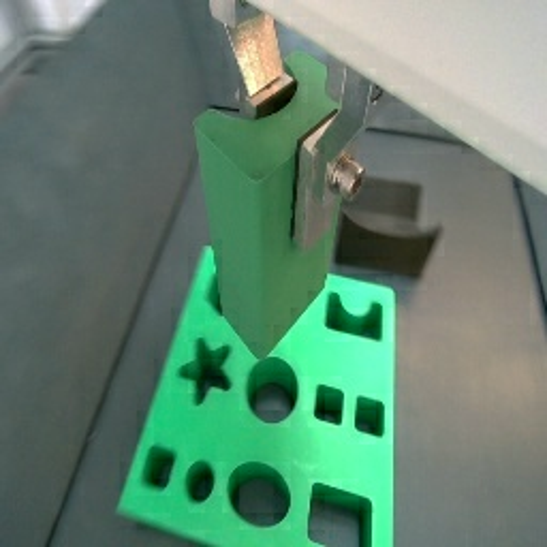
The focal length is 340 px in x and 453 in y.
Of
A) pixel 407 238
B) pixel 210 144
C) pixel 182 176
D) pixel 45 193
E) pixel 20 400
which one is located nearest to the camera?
pixel 210 144

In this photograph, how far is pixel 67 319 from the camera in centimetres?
34.7

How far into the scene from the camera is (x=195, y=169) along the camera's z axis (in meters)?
0.555

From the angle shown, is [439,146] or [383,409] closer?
[383,409]

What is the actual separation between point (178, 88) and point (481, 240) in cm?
50.5

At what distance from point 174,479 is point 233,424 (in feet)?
0.205

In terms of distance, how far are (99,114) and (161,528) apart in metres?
0.362

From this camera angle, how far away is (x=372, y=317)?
0.387 m

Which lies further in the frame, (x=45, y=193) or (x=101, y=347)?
(x=101, y=347)

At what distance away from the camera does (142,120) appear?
477 millimetres

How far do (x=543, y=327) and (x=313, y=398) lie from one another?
0.312m

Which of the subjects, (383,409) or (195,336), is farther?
(195,336)

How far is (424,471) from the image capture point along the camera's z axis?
1.110 feet

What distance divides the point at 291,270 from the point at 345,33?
0.322 ft

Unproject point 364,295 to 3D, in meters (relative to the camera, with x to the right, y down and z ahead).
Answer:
(0.110, 0.017, 0.378)

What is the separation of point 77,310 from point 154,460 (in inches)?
5.88

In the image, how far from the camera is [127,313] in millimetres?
419

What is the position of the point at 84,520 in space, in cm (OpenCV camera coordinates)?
(-17.7, 17.8, 32.1)

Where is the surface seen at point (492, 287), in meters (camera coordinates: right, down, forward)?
(0.298, 0.011, 0.439)

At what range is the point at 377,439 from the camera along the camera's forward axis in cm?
30.6

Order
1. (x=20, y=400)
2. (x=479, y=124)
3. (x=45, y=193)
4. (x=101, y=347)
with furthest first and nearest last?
(x=101, y=347) > (x=45, y=193) > (x=20, y=400) > (x=479, y=124)

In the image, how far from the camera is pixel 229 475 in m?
0.292

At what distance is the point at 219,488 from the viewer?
0.287 m
